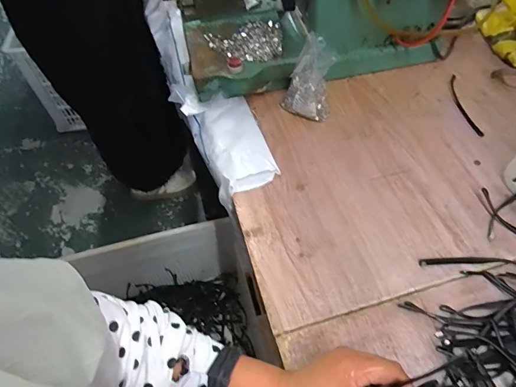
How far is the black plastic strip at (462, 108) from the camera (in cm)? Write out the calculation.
Opposite edges: (451, 76), (480, 137)
Physical size ≈ 10.6 cm
Size in pixels = √((480 − 451)² + (137 − 76)²) = 68 px
Focal length ≈ 390 px
Distance = focal length × physical size / size in pixels = 390 × 10.6 / 68 = 60.8 cm
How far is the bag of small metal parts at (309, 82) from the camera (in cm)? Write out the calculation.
Opposite edges: (321, 36), (294, 114)
Physical size ≈ 12.4 cm
Size in pixels = √((321 − 294)² + (114 − 36)²) = 83 px
Distance = focal length × physical size / size in pixels = 390 × 12.4 / 83 = 58.3 cm
